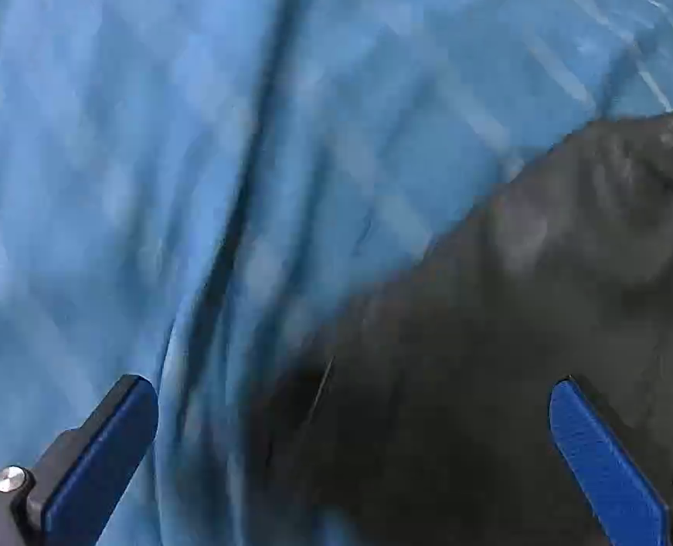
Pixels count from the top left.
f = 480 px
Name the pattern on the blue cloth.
Pale, faint stripes
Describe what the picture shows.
Two blue-padded gripper fingers are held over a creased blue cloth with pale stripes, partly covered by a dark grey or black piece of fabric.
The spot at (300, 272) is less than 100 millimetres from camera, true? Yes or no?
No.
depth from camera for the blue striped bedspread at (134, 116)
[millimeters] A rough figure will do. Don't use digits.
Two hundred forty-three millimetres.
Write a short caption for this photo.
A gripper reaches towards rumpled fabric with a dark piece lying on top.
Check: the spot at (110, 353) nearer than 90 millimetres to camera? Yes or no?
No.
